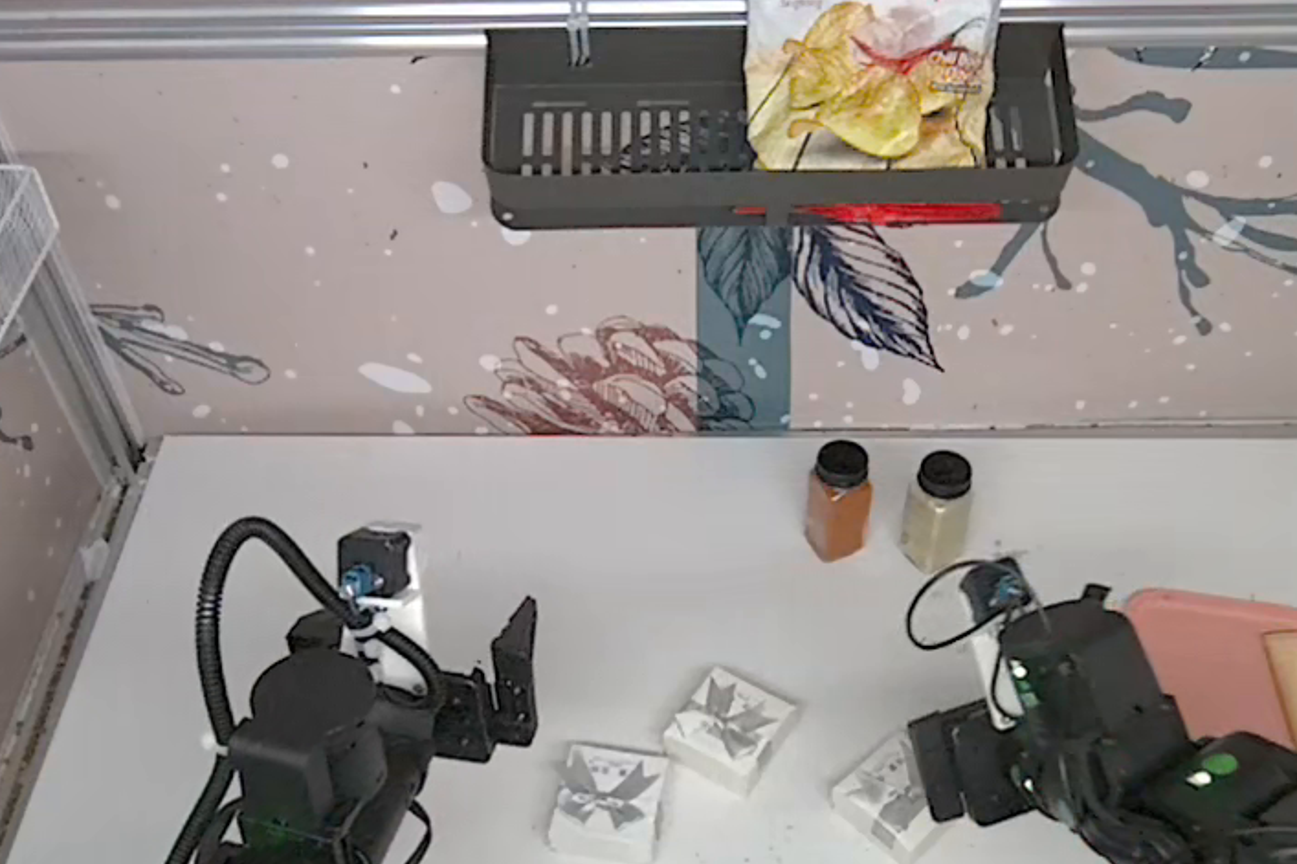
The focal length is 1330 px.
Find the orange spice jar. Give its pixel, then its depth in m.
(837, 496), 1.078 m
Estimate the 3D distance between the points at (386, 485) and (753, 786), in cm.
46.6
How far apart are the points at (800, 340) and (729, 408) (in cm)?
9.9
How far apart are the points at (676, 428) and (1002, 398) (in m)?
0.307
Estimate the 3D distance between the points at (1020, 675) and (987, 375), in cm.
59.8
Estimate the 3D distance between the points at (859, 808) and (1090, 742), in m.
0.316
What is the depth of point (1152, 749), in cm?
66.0
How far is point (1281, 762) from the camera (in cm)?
61.7
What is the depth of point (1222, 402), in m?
1.245
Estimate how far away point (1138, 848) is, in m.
0.617
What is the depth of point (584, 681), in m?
1.078
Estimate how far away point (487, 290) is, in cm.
115.6
